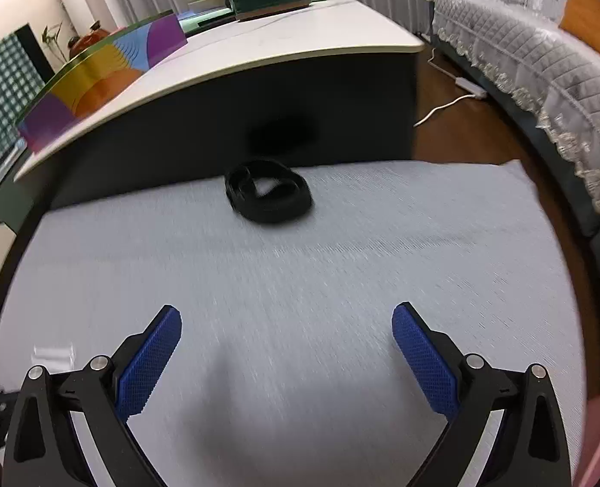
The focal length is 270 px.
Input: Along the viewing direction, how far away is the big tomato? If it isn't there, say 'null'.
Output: null
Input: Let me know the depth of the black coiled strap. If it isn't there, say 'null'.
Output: Approx. 180 mm
